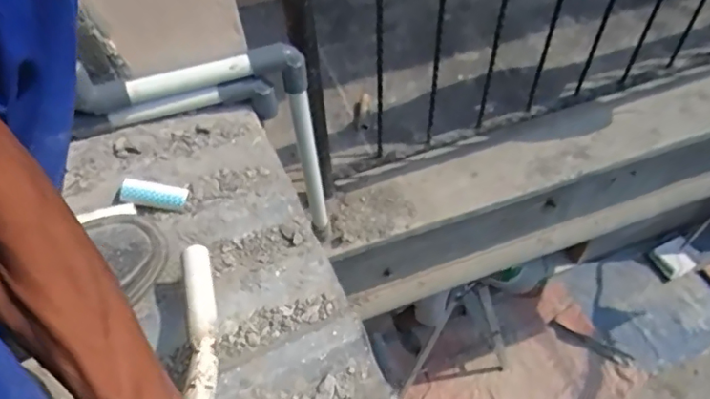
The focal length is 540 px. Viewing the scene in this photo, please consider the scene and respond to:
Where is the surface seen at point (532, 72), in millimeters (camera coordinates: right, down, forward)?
(391, -280, 1195)

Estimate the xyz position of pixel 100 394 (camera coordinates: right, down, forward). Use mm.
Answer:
(-148, 114, 316)

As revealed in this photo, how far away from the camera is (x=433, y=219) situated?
3.373 ft

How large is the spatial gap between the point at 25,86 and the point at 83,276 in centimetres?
11.3

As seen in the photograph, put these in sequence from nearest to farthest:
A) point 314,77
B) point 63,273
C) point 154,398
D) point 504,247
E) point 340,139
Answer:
point 63,273 < point 154,398 < point 314,77 < point 340,139 < point 504,247

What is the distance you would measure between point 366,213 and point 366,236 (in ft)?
0.159

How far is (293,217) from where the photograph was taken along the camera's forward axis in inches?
23.42

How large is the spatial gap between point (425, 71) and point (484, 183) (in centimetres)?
32.4

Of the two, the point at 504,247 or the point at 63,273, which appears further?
the point at 504,247

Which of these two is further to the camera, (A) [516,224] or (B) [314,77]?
(A) [516,224]

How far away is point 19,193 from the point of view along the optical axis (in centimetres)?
29.1

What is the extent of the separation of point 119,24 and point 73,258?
0.359m

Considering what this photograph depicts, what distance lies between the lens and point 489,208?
1.053 meters

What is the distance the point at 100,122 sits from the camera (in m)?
0.631

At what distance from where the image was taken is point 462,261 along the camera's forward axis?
1293mm

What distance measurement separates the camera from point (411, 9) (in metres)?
1.293

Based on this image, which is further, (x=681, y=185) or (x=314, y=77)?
(x=681, y=185)

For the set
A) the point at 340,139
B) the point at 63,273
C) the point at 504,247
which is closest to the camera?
the point at 63,273

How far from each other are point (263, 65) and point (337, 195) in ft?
1.369

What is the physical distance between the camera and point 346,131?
1.183m

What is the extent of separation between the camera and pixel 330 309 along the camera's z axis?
53.7cm

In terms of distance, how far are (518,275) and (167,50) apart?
1.911 metres

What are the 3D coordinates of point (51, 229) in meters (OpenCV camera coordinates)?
(-0.169, 0.017, 0.303)
